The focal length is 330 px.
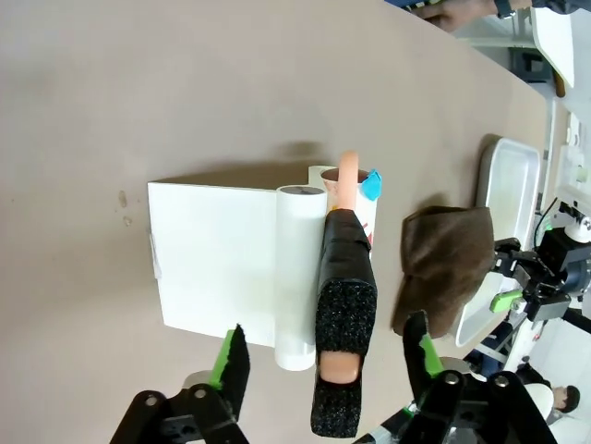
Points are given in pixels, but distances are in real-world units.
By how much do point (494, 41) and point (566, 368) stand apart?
3261 mm

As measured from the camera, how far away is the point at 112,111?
170mm

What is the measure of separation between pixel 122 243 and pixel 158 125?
0.256 feet

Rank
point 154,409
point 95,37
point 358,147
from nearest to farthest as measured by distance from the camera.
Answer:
point 154,409 < point 95,37 < point 358,147

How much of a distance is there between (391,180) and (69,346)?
31.9 cm

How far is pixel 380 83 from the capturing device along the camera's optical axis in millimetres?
285

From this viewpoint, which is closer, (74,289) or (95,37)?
(95,37)

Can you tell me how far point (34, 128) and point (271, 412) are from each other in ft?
1.10

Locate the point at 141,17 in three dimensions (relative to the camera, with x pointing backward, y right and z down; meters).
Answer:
(-0.160, -0.093, -0.127)

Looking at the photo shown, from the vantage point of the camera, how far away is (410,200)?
0.35 metres

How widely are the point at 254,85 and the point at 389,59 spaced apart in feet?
0.48

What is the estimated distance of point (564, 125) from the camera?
1400 mm

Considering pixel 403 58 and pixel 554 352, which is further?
pixel 554 352

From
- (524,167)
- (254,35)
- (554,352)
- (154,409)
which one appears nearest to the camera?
(154,409)

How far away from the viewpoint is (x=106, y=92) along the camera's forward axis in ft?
0.54

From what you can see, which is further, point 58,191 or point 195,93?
point 195,93

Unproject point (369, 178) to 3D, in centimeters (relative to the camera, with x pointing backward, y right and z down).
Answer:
(-22.7, 5.1, -3.3)

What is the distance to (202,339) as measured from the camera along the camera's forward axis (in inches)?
9.82

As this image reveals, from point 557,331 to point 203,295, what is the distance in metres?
3.60

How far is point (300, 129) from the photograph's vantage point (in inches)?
9.85

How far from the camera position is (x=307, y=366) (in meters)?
0.19

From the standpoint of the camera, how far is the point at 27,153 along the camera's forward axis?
14.5 cm

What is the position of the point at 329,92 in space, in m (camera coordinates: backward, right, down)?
(-0.255, 0.027, -0.109)
